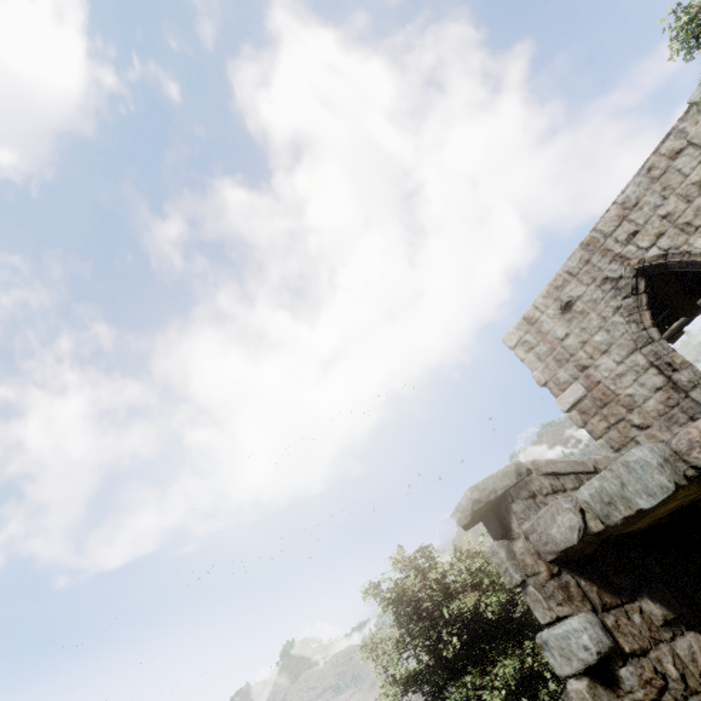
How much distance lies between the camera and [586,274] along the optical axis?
414 inches

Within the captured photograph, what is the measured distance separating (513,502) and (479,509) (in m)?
0.51

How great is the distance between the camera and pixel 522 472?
18.2ft

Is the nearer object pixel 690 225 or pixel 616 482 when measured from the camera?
pixel 616 482

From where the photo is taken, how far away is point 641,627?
4431 mm

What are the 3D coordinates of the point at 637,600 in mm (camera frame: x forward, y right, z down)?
(4689, 2910, 2583)

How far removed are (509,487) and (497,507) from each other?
0.27m

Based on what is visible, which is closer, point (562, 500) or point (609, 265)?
point (562, 500)

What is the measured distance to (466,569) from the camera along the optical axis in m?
11.9

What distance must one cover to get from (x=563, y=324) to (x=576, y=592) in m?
7.49

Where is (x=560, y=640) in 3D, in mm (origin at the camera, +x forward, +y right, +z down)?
(4106, 1907, 2674)

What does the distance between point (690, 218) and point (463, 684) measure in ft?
38.5

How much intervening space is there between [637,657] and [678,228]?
25.8ft

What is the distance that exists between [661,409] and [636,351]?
122cm

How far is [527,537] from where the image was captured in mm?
4761

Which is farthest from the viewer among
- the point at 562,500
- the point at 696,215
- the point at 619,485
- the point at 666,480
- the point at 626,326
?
the point at 626,326

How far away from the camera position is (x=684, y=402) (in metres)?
8.83

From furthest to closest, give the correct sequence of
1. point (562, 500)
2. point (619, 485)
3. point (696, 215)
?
point (696, 215)
point (562, 500)
point (619, 485)

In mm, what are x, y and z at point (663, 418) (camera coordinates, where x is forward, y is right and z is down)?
(9083, 5874, 1359)

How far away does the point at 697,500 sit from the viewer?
5237 mm

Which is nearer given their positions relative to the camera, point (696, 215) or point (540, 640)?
point (540, 640)

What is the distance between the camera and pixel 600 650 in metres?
3.95

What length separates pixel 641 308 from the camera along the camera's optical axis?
31.7ft
